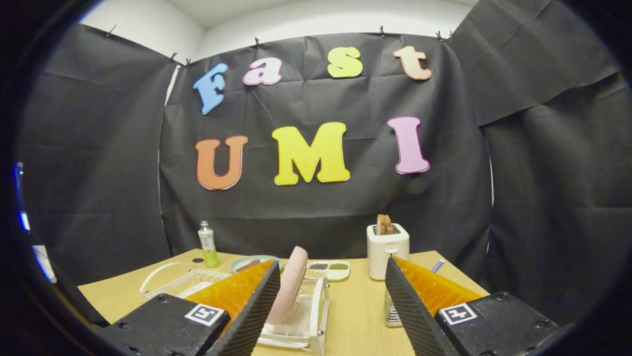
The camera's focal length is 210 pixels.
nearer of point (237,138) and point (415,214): point (415,214)
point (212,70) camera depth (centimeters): 109.5
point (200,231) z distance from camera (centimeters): 71.4
